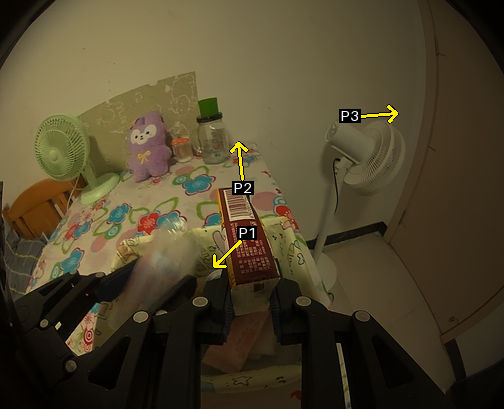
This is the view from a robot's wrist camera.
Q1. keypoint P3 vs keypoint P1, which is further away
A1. Keypoint P3.

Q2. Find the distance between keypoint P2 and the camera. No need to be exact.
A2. Looks like 64 cm.

